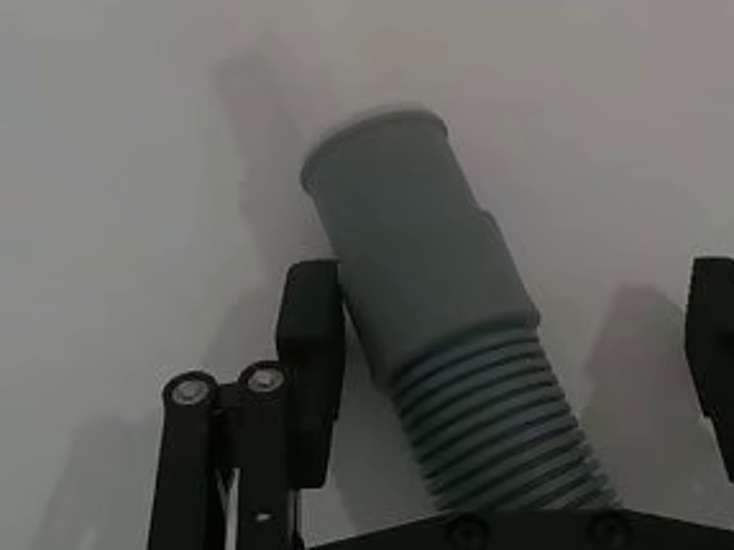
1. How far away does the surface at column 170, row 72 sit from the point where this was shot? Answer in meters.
0.175
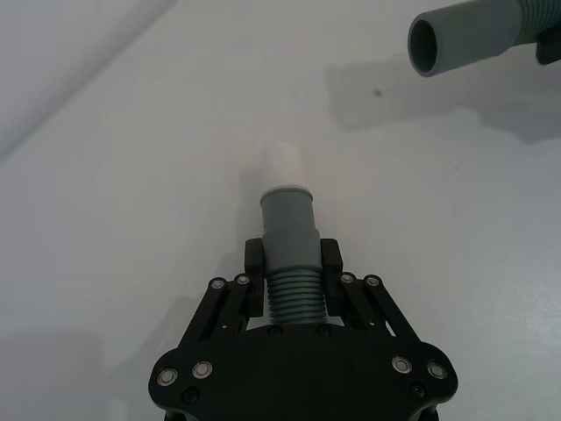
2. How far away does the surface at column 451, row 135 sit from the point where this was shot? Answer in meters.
0.209
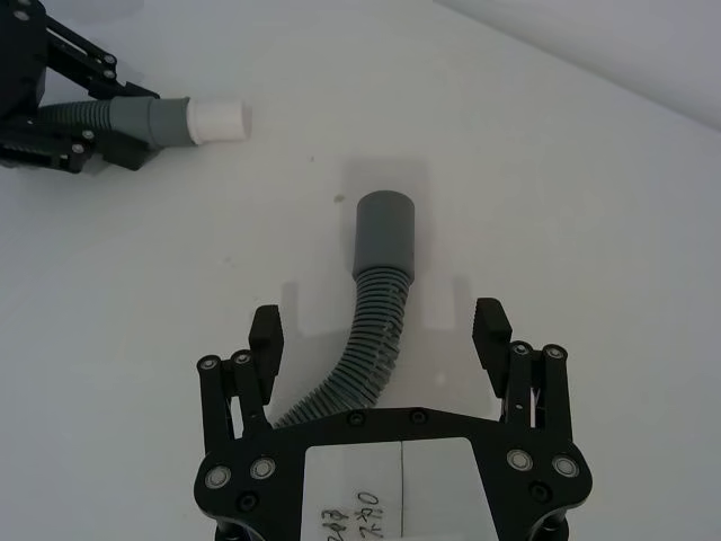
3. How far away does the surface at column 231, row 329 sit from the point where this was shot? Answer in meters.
0.206
